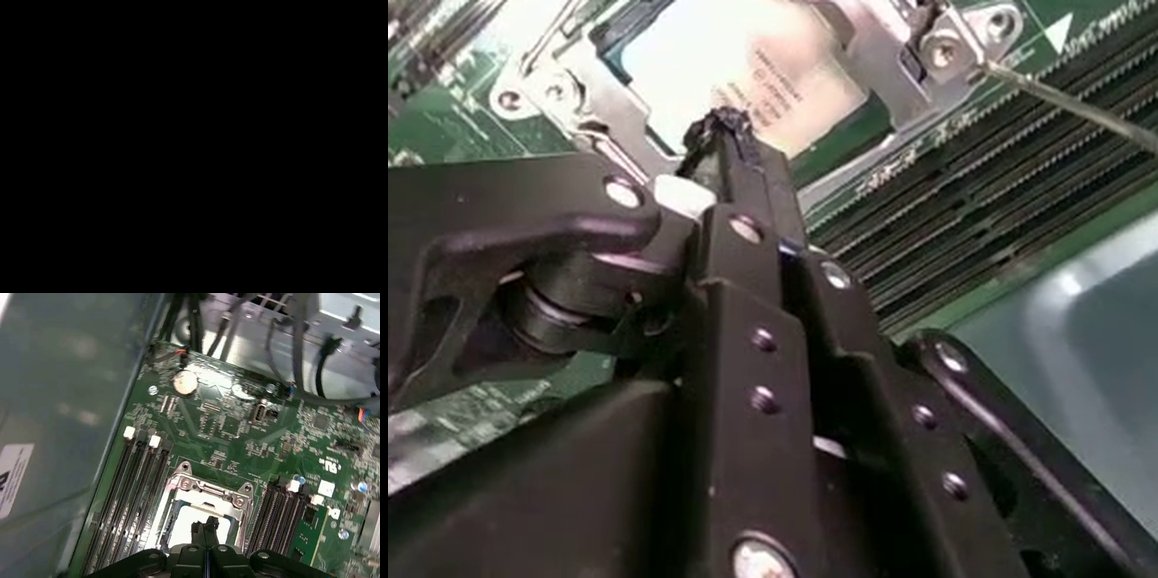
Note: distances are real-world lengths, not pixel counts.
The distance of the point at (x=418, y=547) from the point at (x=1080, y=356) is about 6.6 in.
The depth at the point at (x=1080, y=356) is 7.8 in.
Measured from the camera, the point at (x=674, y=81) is 6.9 in away.
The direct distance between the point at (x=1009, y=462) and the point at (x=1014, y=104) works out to 3.9 in.
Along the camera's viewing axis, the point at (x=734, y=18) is 6.6 in out.
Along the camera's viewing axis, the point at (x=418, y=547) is 2.4 in out.
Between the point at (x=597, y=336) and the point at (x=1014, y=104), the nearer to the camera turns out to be the point at (x=597, y=336).
